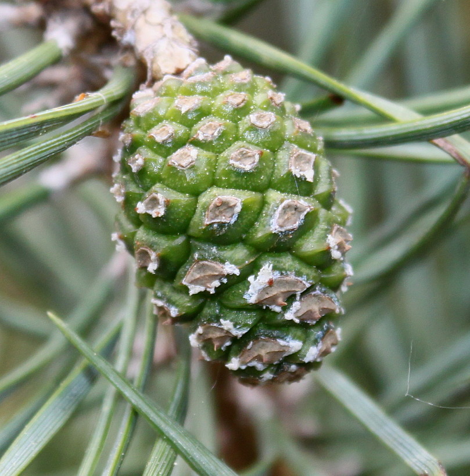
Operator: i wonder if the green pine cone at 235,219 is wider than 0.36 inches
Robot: yes
